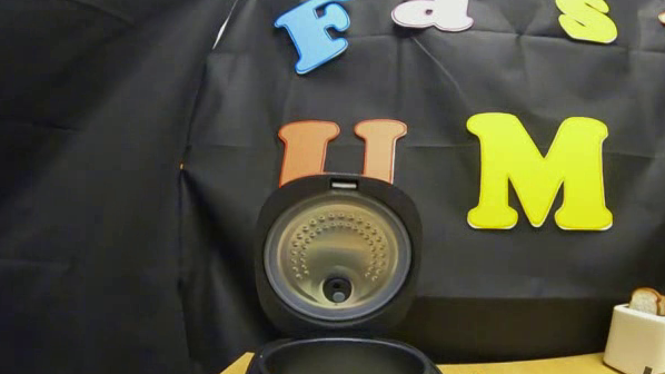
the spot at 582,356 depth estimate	555 mm
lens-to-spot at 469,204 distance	692 mm
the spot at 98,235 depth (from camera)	672 mm
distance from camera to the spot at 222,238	823 mm
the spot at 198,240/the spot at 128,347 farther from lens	the spot at 198,240
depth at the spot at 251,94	927 mm
